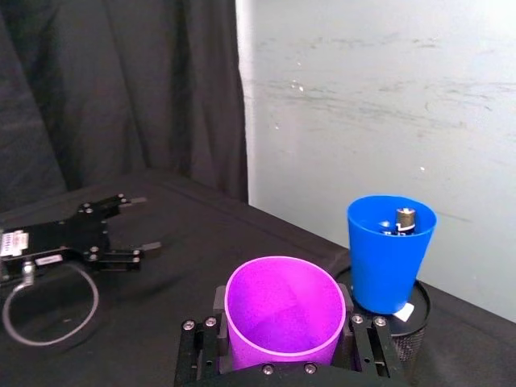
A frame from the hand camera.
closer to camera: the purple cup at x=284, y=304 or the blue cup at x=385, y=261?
purple cup

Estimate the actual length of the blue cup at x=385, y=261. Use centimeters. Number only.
9.4

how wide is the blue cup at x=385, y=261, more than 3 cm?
Yes.

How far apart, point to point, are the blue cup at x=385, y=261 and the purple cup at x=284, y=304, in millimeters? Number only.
94

